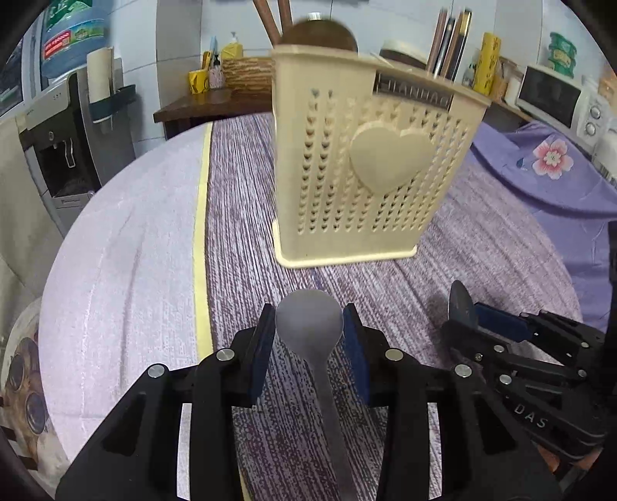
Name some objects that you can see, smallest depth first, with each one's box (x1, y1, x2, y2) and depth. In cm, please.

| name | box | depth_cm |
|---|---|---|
| beige plastic basket | [272, 45, 490, 267] | 12.2 |
| brown wicker basket | [222, 57, 273, 94] | 56.5 |
| yellow mug | [188, 69, 208, 94] | 71.7 |

